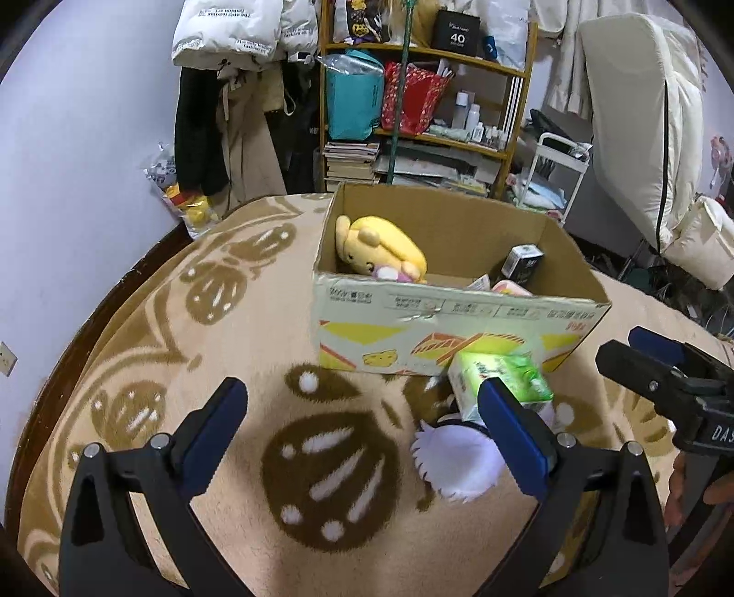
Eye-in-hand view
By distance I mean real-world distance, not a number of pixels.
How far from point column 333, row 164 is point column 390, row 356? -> 0.91 m
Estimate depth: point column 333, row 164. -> 0.95 m
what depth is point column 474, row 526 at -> 0.16 m
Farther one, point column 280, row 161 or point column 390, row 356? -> point column 280, row 161
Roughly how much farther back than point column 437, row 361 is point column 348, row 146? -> 0.67 m
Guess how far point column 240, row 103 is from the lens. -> 0.70 m
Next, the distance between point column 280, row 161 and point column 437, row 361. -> 0.98 m
